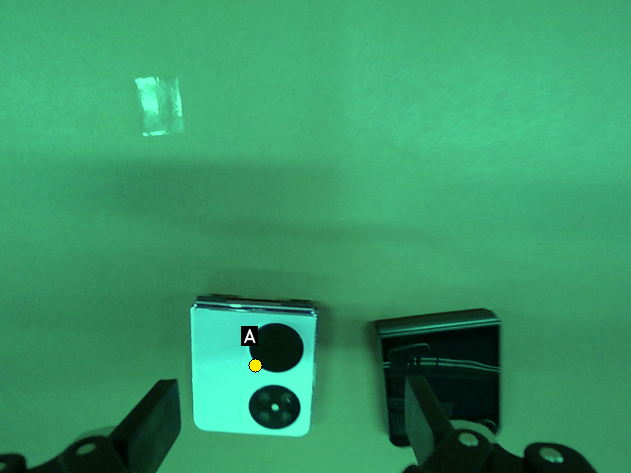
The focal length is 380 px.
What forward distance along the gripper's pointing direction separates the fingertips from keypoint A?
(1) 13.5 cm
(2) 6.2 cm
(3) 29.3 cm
(2) 6.2 cm
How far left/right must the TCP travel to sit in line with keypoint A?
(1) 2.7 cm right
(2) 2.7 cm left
(2) 2.7 cm left
